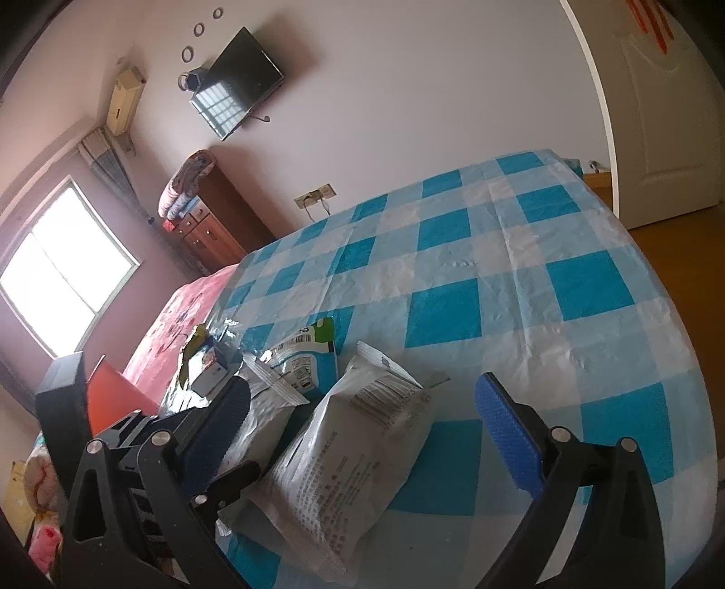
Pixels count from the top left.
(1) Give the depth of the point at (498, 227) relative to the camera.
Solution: 23.2 cm
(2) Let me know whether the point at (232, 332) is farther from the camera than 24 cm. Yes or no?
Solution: yes
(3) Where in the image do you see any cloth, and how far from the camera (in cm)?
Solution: (499, 272), 19.8 cm
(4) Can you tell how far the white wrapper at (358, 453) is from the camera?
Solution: 12.8 cm
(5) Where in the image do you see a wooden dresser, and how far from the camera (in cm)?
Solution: (213, 227), 192.3 cm
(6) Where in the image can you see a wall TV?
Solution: (238, 82)
